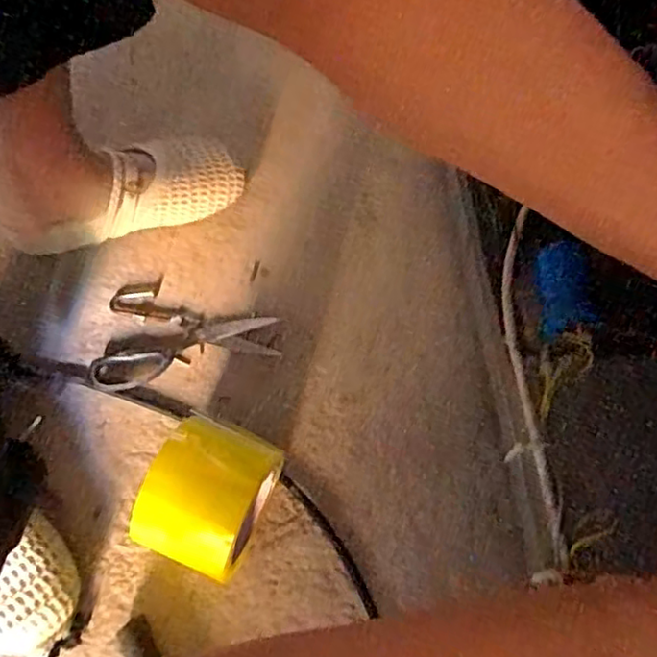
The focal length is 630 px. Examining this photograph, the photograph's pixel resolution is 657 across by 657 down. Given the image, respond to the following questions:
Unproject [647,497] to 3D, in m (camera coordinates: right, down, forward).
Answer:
(0.217, 0.114, 0.430)

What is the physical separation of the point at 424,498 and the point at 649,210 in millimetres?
381

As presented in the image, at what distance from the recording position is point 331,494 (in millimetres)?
570

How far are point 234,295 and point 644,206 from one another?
1.554 ft

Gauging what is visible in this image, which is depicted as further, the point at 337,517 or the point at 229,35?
the point at 229,35

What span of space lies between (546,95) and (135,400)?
1.570 feet

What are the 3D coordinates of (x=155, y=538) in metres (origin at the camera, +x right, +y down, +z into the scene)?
(-0.133, 0.161, 0.485)

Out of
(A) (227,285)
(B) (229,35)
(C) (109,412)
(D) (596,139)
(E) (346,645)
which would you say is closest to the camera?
(D) (596,139)

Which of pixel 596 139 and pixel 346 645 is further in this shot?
pixel 346 645

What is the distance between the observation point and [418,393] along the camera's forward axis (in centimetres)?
61.6

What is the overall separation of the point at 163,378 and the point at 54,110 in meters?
0.26

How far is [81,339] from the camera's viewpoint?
64.1 cm

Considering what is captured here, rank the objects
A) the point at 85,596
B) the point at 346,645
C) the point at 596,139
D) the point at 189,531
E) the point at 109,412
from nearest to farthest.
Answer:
the point at 596,139
the point at 346,645
the point at 189,531
the point at 85,596
the point at 109,412

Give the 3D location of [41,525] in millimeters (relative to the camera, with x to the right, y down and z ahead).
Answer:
(-237, 163, 523)

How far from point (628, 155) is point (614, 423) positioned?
0.28 metres

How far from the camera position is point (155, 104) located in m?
0.77

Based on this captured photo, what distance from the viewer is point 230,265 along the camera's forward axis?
2.217 ft

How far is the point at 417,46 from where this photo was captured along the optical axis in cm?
24.0

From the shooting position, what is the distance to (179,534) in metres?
0.48

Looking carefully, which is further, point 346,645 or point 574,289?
point 574,289

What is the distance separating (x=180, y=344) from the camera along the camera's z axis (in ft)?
2.04

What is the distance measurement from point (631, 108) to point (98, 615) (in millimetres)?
522

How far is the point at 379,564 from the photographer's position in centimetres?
53.4
